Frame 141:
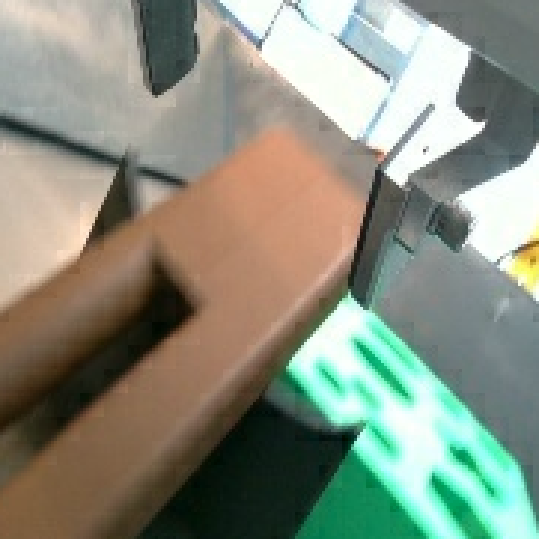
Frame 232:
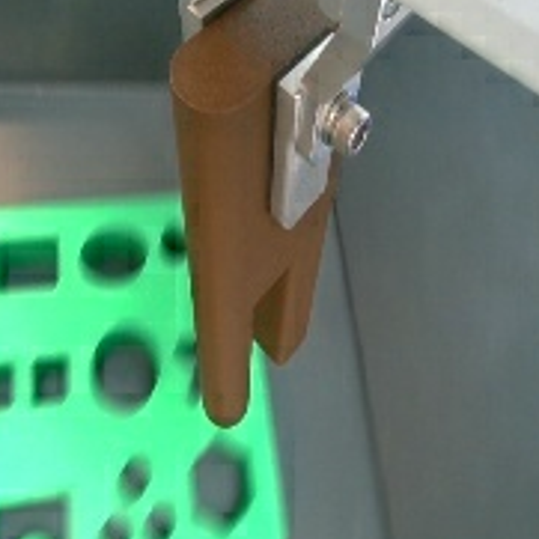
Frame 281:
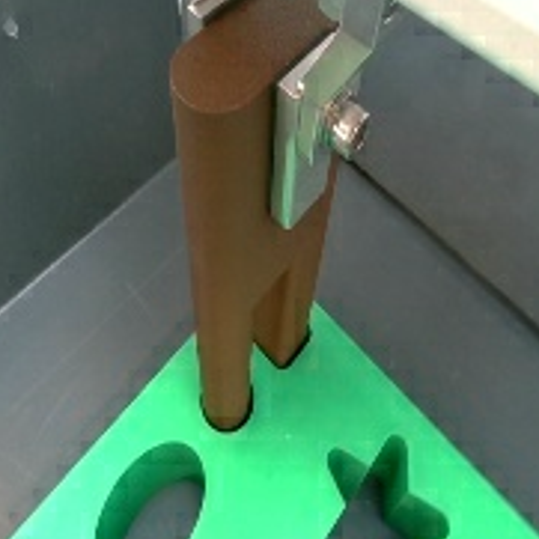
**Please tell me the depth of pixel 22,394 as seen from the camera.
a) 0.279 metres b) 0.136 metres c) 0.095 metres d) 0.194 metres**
a)

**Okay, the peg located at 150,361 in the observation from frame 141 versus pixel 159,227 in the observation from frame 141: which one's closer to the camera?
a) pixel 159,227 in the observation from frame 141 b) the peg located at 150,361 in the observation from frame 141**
b)

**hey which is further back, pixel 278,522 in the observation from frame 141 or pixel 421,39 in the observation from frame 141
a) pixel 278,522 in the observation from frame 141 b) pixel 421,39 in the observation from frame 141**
b)

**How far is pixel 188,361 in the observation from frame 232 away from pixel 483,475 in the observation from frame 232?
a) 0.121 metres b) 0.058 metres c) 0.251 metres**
c)

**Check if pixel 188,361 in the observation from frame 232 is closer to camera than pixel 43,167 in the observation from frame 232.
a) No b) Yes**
b)

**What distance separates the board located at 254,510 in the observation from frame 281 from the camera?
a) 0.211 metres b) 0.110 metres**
a)

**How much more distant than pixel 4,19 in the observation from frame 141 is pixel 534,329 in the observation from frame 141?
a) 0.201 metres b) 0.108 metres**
a)

